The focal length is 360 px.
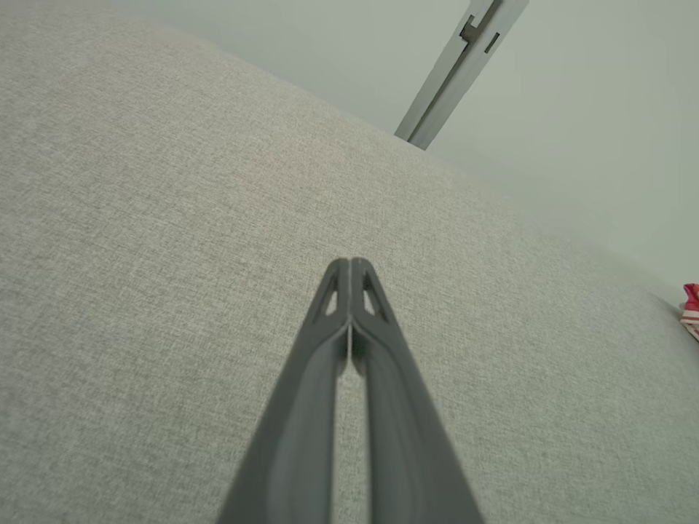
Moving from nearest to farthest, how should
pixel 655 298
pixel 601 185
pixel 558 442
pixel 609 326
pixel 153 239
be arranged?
pixel 153 239 → pixel 558 442 → pixel 609 326 → pixel 655 298 → pixel 601 185

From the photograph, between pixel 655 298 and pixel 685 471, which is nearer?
pixel 685 471

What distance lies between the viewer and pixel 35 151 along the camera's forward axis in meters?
0.177

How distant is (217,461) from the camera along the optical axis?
13.6 cm

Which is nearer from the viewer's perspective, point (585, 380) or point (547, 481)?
point (547, 481)

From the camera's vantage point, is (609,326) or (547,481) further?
(609,326)

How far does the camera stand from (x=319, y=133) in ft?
1.061

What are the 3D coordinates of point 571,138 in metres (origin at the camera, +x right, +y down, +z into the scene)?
(0.451, -0.251, 0.712)

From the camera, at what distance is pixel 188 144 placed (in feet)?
0.760

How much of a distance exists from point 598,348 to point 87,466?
1.117 ft

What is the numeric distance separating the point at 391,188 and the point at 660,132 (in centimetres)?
73.1

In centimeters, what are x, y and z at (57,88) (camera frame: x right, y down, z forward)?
(-19.0, -11.3, 21.4)

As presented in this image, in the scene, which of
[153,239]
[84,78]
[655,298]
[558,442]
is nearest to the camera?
[153,239]

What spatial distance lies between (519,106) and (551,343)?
0.575 meters

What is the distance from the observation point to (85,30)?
27.7cm

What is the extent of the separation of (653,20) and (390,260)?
71.4cm

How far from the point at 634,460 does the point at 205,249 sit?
0.299 m

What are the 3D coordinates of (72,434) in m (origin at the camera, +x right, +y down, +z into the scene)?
(-0.098, 0.061, 0.121)

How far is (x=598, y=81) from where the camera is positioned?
2.095 feet

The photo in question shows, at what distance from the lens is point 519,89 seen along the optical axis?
65.5cm

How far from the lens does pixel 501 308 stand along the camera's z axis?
266 millimetres

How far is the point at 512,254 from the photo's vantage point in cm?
33.0

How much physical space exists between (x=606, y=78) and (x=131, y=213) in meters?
0.805
